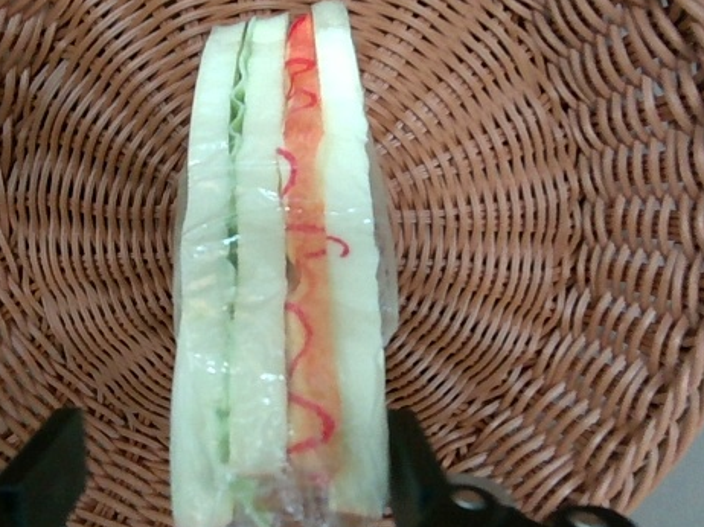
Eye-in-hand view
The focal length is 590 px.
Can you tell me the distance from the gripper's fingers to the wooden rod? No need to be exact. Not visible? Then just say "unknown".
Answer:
unknown
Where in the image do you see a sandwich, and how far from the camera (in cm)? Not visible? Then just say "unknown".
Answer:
x=279, y=276, 14 cm
